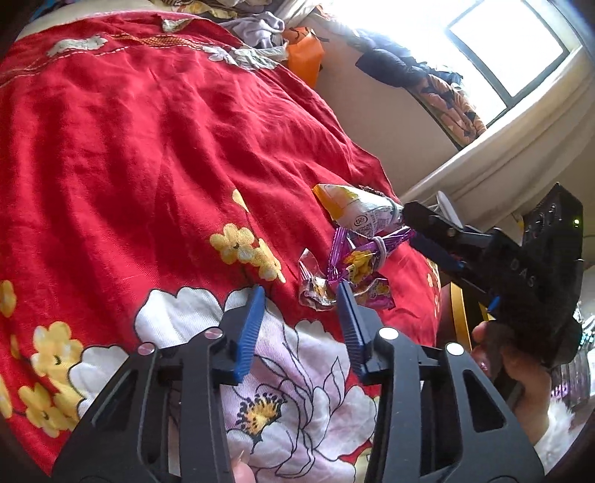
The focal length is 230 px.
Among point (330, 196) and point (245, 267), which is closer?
point (245, 267)

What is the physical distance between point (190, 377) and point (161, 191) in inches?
3.70

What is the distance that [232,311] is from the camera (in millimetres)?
94

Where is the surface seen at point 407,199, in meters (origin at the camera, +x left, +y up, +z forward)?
(-0.601, 0.206, 1.144)

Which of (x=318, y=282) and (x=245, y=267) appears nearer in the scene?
(x=245, y=267)

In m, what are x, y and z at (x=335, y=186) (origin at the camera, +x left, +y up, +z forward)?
(-0.035, 0.046, 0.205)

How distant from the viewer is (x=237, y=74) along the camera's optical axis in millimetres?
229

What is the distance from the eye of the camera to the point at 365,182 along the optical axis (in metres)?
0.288

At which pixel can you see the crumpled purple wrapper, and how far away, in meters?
(349, 271), 0.146 meters

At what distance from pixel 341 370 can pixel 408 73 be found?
1441mm

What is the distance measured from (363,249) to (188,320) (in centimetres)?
11.9

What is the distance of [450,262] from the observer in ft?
0.551

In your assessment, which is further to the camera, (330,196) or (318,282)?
(330,196)

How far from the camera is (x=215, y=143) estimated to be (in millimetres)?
158

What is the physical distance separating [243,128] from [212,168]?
0.215ft

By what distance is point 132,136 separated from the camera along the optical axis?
0.348ft

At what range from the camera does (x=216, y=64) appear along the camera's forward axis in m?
0.227

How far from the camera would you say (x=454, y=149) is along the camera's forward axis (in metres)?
1.055
